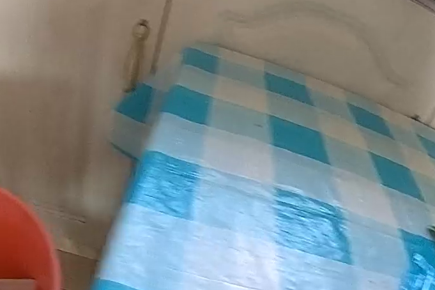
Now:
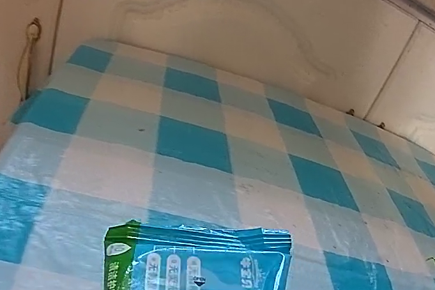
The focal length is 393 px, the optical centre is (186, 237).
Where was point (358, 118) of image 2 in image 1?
[422, 123]
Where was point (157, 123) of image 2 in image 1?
[268, 121]
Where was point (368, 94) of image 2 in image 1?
[431, 103]
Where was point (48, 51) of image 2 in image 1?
[153, 50]
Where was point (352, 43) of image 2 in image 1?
[419, 57]
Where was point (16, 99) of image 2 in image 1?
[120, 91]
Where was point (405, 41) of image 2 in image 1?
out of view
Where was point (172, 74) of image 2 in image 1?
[270, 78]
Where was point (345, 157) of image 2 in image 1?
[413, 157]
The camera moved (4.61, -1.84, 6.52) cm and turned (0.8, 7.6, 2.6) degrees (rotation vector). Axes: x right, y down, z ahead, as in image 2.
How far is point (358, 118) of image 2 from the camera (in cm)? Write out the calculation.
Same point in image 1: (422, 123)
Lens distortion: too large to triangulate
Depth by eye ~ 46.0 cm
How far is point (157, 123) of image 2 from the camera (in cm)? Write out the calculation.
Same point in image 1: (268, 121)
Lens distortion: too large to triangulate
Depth by eye ~ 28.7 cm
